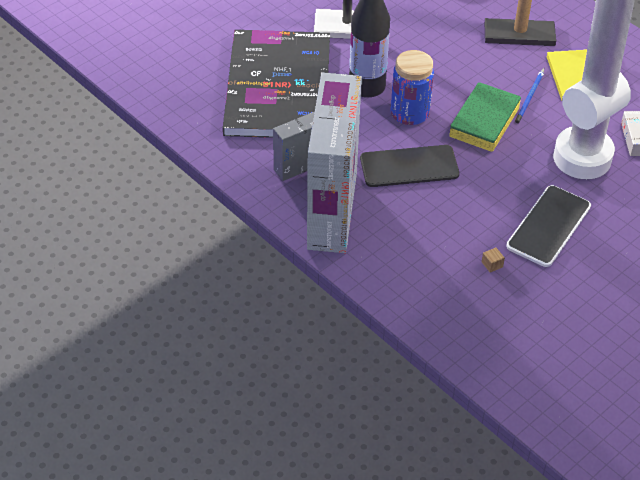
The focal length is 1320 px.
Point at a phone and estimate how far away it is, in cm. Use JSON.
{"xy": [409, 165], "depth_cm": 200.7}
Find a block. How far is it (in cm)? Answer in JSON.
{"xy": [493, 260], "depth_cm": 186.7}
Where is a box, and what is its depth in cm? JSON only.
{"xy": [292, 146], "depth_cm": 194.8}
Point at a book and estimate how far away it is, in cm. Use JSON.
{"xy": [273, 79], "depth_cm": 211.4}
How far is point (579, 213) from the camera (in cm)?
194.7
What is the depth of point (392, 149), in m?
2.040
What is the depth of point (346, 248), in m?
1.897
